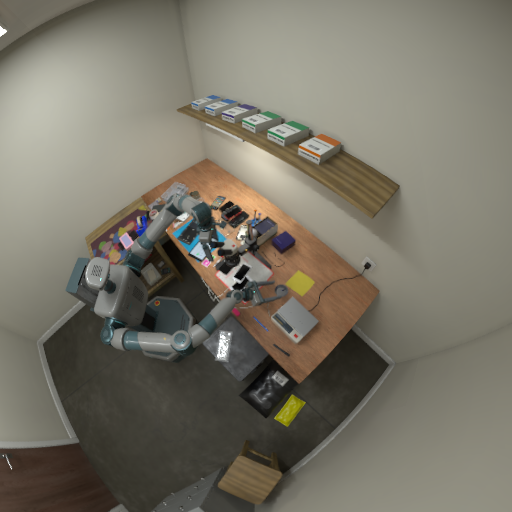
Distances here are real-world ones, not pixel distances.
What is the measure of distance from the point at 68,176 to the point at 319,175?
1758 mm

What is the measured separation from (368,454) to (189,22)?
298.7 cm

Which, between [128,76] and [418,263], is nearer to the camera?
[418,263]

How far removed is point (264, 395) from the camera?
1.48 m

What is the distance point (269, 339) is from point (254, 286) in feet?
1.00

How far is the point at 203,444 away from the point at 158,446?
43.4 centimetres

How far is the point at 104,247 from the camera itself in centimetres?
152.0

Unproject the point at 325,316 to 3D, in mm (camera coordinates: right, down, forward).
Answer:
(399, 348, 1198)

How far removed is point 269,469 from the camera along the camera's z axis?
924 mm

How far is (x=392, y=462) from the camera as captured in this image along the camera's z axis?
568 mm

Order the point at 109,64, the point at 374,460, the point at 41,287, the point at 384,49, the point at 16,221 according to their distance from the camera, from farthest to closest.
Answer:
1. the point at 41,287
2. the point at 16,221
3. the point at 109,64
4. the point at 374,460
5. the point at 384,49

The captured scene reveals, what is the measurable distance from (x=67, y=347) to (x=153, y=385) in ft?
4.13

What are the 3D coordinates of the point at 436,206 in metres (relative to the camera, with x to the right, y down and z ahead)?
(0.740, -0.203, 0.680)

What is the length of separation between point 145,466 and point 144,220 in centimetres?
222.7

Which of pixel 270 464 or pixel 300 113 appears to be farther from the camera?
pixel 270 464

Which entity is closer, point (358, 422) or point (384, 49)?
point (384, 49)

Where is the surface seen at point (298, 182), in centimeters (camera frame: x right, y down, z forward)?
(26.5, -45.9, 131.3)

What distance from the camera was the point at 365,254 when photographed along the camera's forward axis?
3.989 feet

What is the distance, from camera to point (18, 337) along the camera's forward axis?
1.34 m

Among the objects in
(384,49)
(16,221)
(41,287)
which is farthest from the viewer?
(41,287)

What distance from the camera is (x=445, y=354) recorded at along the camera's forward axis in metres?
0.94

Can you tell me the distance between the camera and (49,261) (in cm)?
142.3

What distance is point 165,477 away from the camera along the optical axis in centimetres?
113.1
